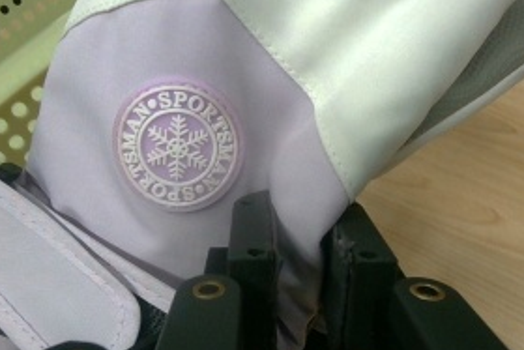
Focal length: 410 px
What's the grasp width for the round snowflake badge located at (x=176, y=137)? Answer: About 2.6 cm.
